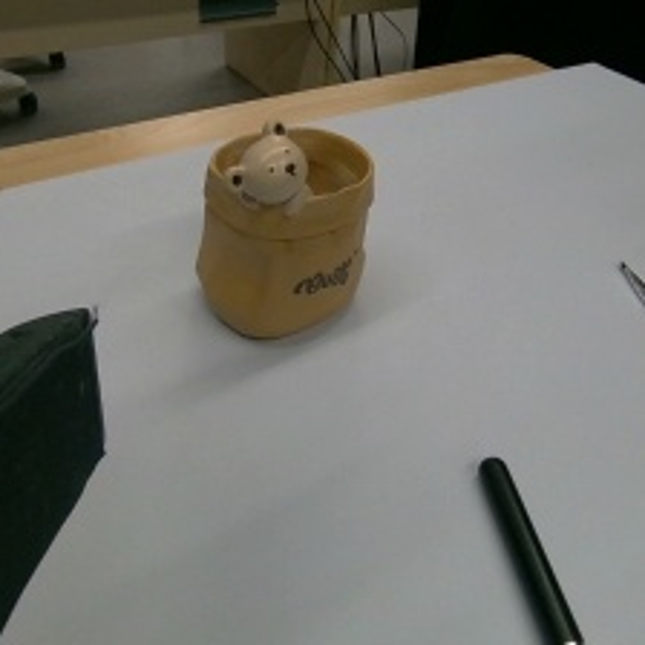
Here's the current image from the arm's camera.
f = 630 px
<question>Check the length of the pot. Use cm. Answer in JSON.</question>
<answer>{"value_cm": 10.5}</answer>
<question>Tell me if the pot is wider than 4cm. Answer in JSON.</question>
<answer>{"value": true}</answer>
<question>Estimate depth: the pot. Use cm. Answer in JSON.</question>
<answer>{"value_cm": 27.0}</answer>
